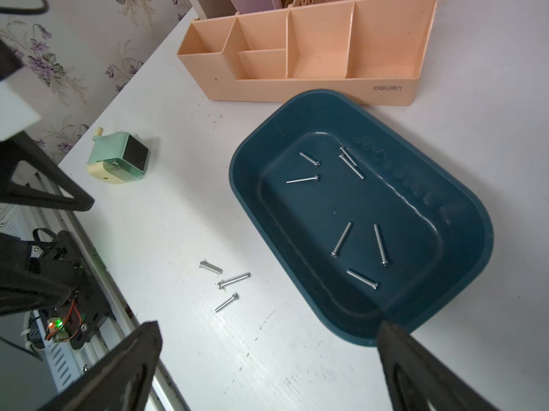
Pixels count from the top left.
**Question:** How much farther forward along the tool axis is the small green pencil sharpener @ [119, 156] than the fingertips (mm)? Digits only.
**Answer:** 302

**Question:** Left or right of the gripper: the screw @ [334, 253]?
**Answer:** right

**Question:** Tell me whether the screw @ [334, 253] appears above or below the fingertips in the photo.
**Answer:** above

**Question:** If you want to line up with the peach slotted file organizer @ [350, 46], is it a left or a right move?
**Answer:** right

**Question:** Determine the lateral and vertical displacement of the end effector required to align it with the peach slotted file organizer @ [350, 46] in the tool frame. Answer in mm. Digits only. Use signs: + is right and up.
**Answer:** (104, 123)

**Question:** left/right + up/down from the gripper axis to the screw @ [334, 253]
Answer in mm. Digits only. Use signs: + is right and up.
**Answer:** (81, -80)

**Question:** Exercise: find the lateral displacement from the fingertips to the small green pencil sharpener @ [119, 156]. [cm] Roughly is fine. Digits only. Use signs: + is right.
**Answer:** -24

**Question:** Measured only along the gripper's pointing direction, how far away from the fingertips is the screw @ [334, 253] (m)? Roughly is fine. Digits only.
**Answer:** 0.16

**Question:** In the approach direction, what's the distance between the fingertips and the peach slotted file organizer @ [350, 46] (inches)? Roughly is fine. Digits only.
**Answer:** 11

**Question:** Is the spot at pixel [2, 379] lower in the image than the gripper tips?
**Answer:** yes

